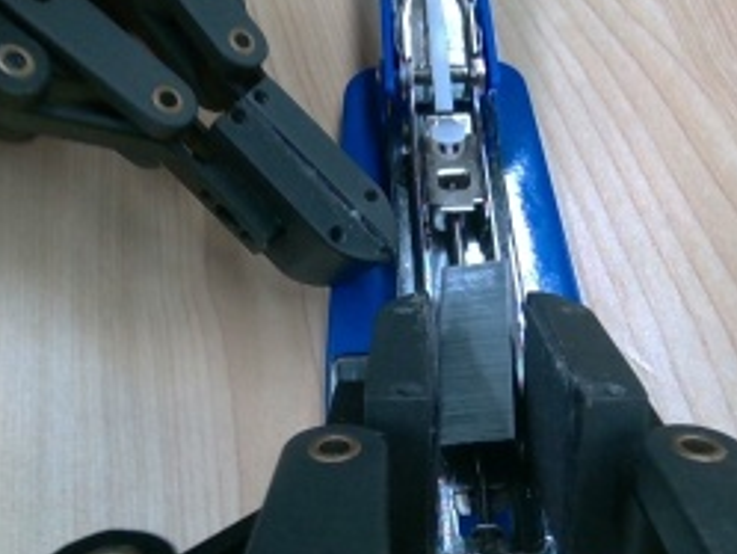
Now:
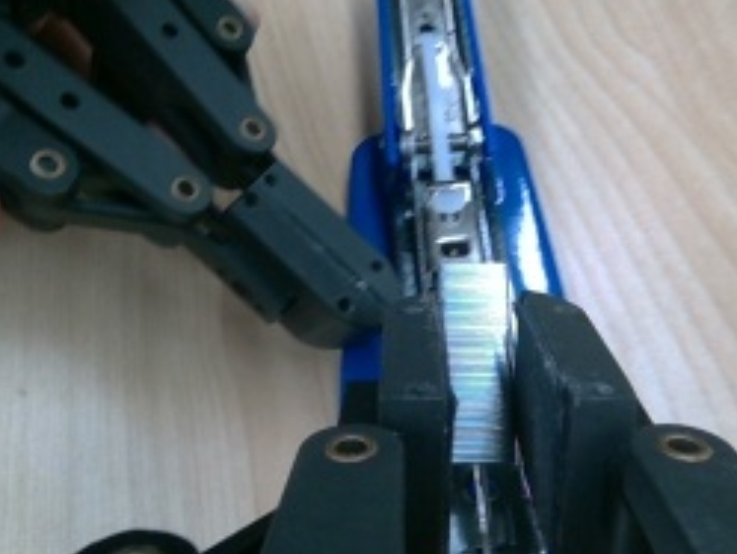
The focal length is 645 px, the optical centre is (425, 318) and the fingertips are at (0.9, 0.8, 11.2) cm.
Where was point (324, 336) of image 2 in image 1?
[313, 269]
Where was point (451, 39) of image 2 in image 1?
out of view
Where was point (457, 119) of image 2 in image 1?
[459, 50]
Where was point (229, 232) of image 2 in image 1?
[214, 151]
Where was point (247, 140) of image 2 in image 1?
[235, 53]
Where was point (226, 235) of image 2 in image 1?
[211, 154]
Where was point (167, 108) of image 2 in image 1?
[148, 15]
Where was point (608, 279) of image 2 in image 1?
[609, 227]
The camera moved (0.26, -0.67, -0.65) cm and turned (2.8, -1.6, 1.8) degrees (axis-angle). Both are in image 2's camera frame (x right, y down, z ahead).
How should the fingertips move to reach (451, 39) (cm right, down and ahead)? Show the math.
Match in image 1: out of view, so can't triangulate
Depth: about 16.9 cm
Right of the camera = (x - centre x) * depth / focal length = (451 - 425) * 16.9 / 645 = 0.7 cm
Down from the camera = (y - centre y) * depth / focal length = (39 - 318) * 16.9 / 645 = -7.3 cm
From the fingertips = (right, down, depth) - fingertips = (0.7, -7.3, 16.9) - (0.9, 0.8, 11.2) = (-0.2, -8.1, 5.7) cm
Is that point where the fingertips would close? no
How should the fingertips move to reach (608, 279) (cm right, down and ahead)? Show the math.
Match in image 1: (609, 227)
Lens distortion: small
Corrected for the turn = (609, 227) rotated by (-2.8, 1.6, -1.8) degrees = (625, 252)
Parallax in y = 252 - 279 = -27 px
Pixels from centre = 252 - 318 = -66 px
Depth = (focal length * move down - pixels from centre * move ahead) / parallax = (645 * (-0.67) - (-66) * (-0.65)) / (-27) = (-432.15 - 42.9) / (-27) = -475.05 / (-27) = 17.6 cm
Right of the camera = (x - centre x) * depth / focal length = (608 - 425) * 17.6 / 645 = 5.0 cm
Down from the camera = (y - centre y) * depth / focal length = (279 - 318) * 17.6 / 645 = -1.1 cm
From the fingertips = (right, down, depth) - fingertips = (5.0, -1.1, 17.6) - (0.9, 0.8, 11.2) = (4.1, -1.9, 6.4) cm
Is that point where the fingertips would close? no
